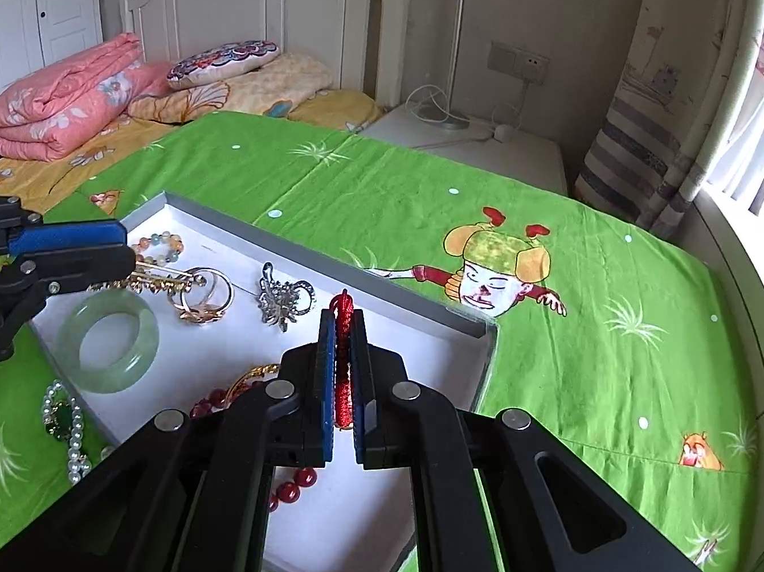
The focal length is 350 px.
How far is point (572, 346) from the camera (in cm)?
20.8
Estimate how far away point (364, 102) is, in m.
1.02
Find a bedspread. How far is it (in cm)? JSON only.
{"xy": [564, 372], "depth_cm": 19.2}
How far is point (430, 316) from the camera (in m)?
0.21
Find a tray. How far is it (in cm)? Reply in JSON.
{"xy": [484, 355], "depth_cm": 18.2}
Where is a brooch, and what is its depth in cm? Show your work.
Pixel: (282, 298)
Endpoints: (268, 324), (290, 281)
Apparent span = √((290 − 268)² + (324 − 281)²) = 48 px
Real span ≈ 3.3 cm
Depth = focal length × real span ÷ apparent span = 350 × 3.3 ÷ 48 = 24.1 cm
